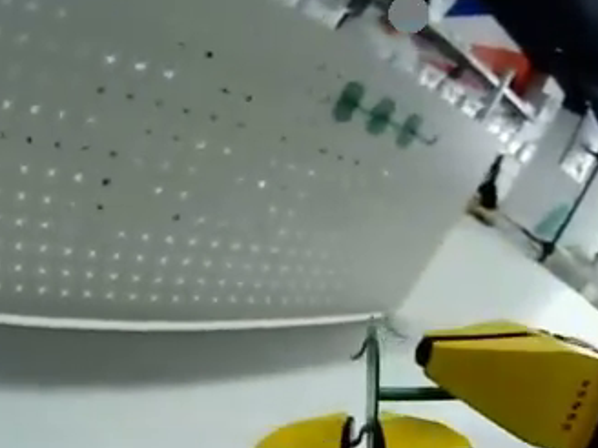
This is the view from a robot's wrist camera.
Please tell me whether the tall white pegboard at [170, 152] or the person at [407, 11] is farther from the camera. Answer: Of the pair the tall white pegboard at [170, 152] and the person at [407, 11], the one farther out is the person.
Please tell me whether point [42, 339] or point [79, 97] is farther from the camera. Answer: Of the pair point [42, 339] and point [79, 97], the one farther out is point [42, 339].
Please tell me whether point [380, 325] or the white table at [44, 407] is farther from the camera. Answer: Of the pair point [380, 325] and the white table at [44, 407], the one farther out is point [380, 325].
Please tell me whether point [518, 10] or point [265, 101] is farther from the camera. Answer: Of the pair point [518, 10] and point [265, 101], the one farther out is point [518, 10].
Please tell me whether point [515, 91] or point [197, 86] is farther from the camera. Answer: Of the pair point [515, 91] and point [197, 86], the one farther out is point [515, 91].
